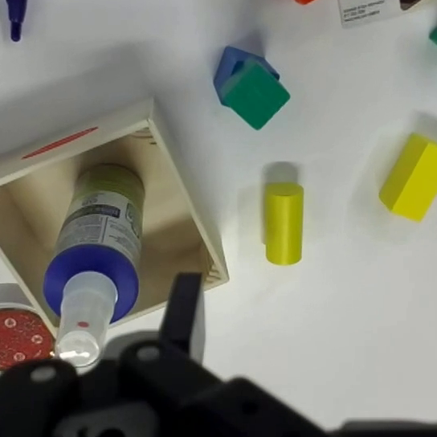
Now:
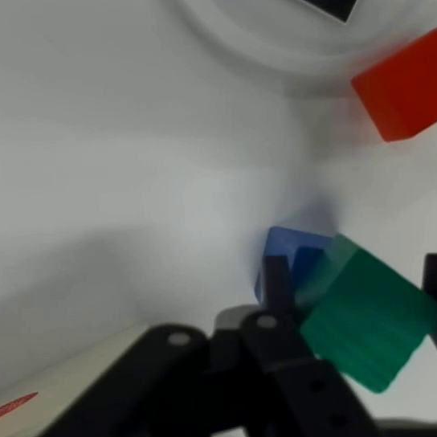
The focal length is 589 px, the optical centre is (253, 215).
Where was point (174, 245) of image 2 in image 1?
[170, 53]
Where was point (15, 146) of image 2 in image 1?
out of view
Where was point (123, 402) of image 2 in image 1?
on the gripper
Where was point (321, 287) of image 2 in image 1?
[241, 82]
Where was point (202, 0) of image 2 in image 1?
out of view
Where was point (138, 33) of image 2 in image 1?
out of view
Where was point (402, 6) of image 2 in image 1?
out of view
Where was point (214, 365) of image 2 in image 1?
on the gripper
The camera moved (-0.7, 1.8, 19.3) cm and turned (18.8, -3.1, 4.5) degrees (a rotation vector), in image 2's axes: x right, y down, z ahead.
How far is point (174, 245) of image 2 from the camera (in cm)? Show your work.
In image 1: (170, 53)
Lens distortion: small
With the camera's turn undone = (170, 53) rotated by (-18.8, 3.1, -4.5) degrees = (200, 256)
Shift in x = 200 - 174 = 26 px
Pixels from centre = 200 - 253 = -53 px
Depth = (focal length * move right - pixels from centre * move ahead) / shift = (589 * (-0.7) - (-53) * 19.3) / 26 = (-412.3 - (-1022.9)) / 26 = 610.6 / 26 = 23.5 cm
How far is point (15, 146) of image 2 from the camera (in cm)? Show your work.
In image 1: out of view, so can't triangulate
Estimated depth ~ 22.2 cm
